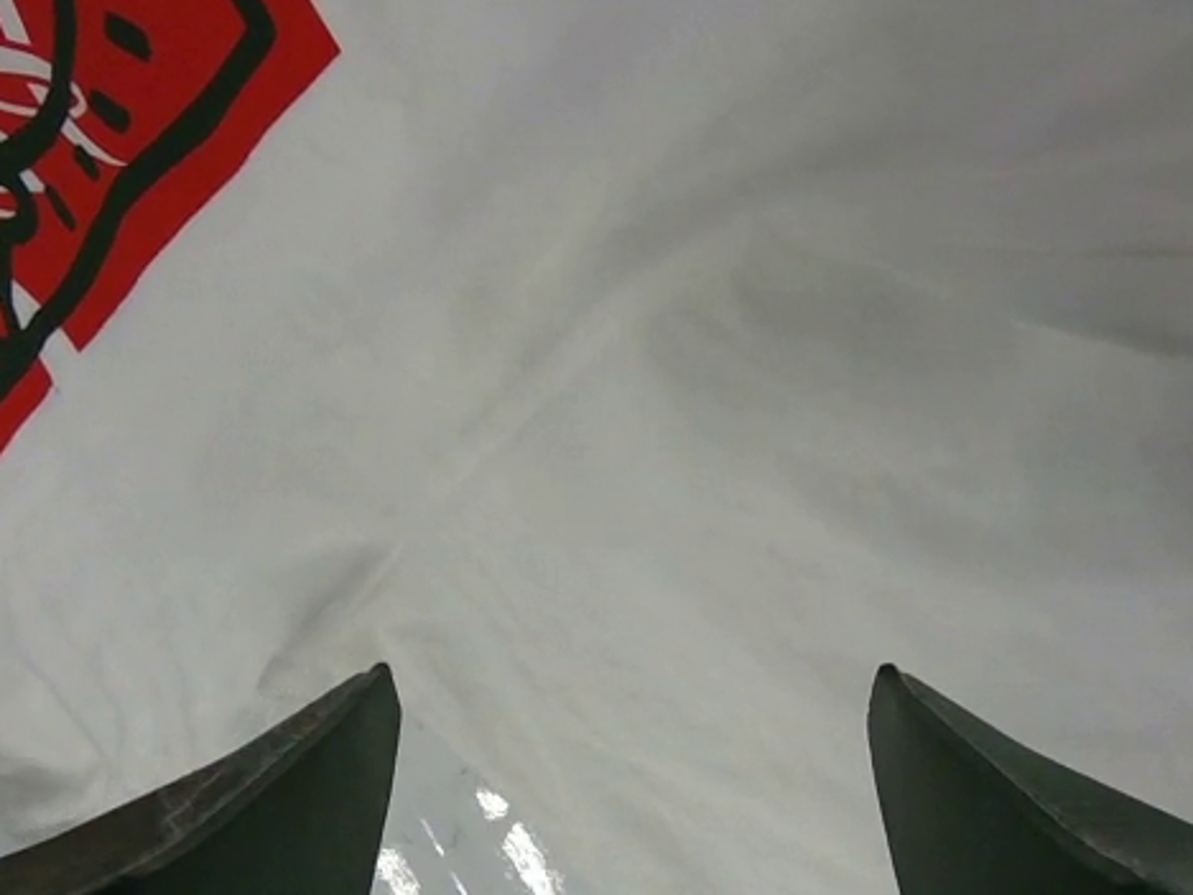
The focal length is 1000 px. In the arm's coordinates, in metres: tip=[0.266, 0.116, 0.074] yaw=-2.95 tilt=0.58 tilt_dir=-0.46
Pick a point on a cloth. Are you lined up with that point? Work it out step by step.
Cloth: at (638, 342)
Where the gripper would land: (781, 514)
Gap right in the image: about -0.031 m
Gap up in the image: about 0.031 m
Image right, in the arm's axes = (cos(yaw), sin(yaw)) = (cos(-2.95), sin(-2.95)) = (-0.982, -0.190)
Image up, in the arm's axes = (-sin(yaw), cos(yaw)) = (0.190, -0.982)
Move = gap right * image right + gap up * image up = -0.031 * (-0.982, -0.190) + 0.031 * (0.190, -0.982) = (0.036, -0.025) m
New position = tip + move = (0.266, 0.116) + (0.036, -0.025) = (0.302, 0.091) m
Distance to move = sqrt(0.036^2 + (-0.025)^2) = 0.044 m
Lined up (within 0.02 m)? 0.044 >= 0.02, so no
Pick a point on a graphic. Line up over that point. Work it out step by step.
Graphic: at (44, 100)
Where the gripper would land: (781, 514)
Gap right in the image: about -0.184 m
Gap up in the image: about 0.069 m
Image right, in the arm's axes = (cos(yaw), sin(yaw)) = (cos(-2.95), sin(-2.95)) = (-0.982, -0.190)
Image up, in the arm's axes = (-sin(yaw), cos(yaw)) = (0.190, -0.982)
Move = gap right * image right + gap up * image up = -0.184 * (-0.982, -0.190) + 0.069 * (0.190, -0.982) = (0.194, -0.033) m
New position = tip + move = (0.266, 0.116) + (0.194, -0.033) = (0.460, 0.083) m
Distance to move = sqrt(0.194^2 + (-0.033)^2) = 0.197 m
Lined up already (within 0.02 m)? 0.197 >= 0.02, so no
